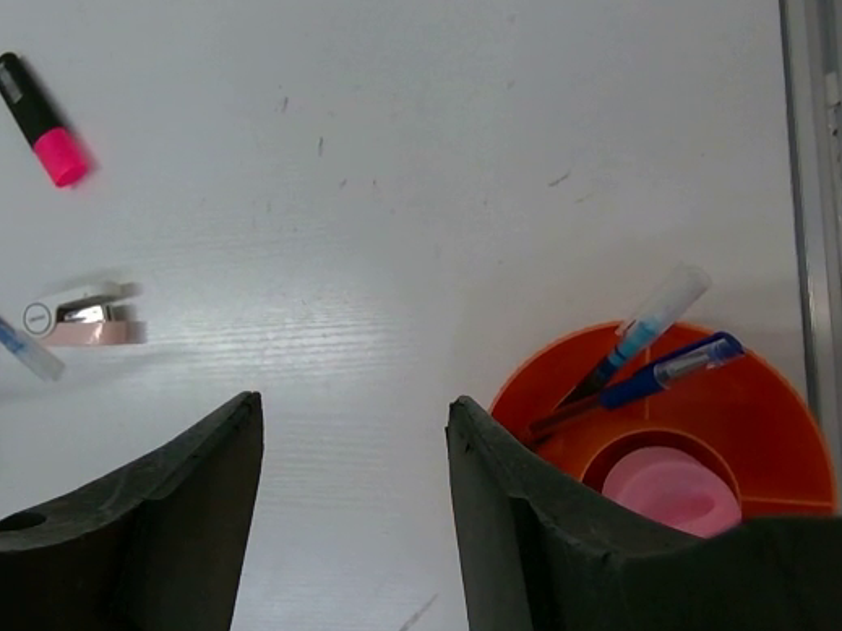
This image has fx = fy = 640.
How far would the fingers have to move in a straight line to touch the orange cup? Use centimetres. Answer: 24cm
